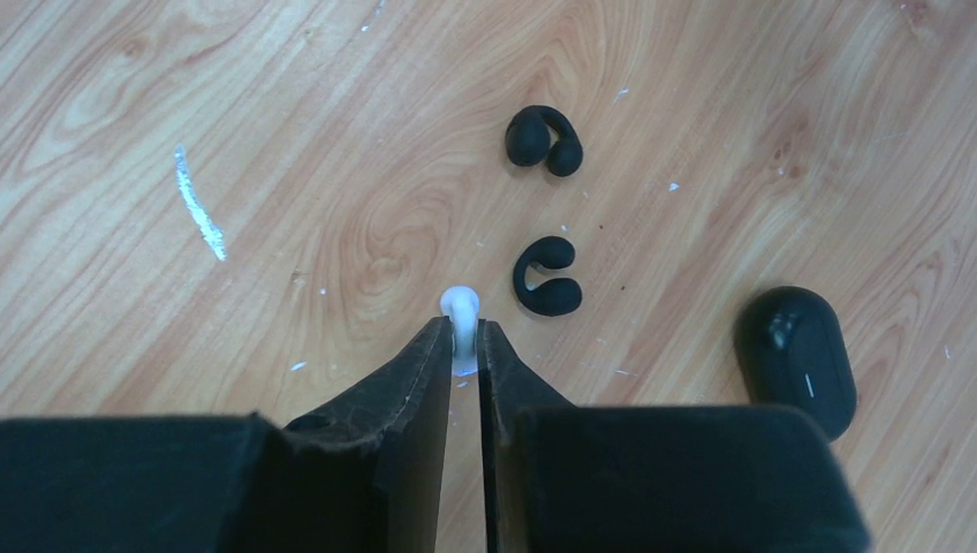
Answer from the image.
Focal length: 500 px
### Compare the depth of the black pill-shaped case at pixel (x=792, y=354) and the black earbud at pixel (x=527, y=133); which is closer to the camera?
The black earbud.

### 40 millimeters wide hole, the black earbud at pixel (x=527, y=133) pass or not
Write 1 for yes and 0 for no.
1

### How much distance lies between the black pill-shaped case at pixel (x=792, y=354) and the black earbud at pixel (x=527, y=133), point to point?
0.128 meters.

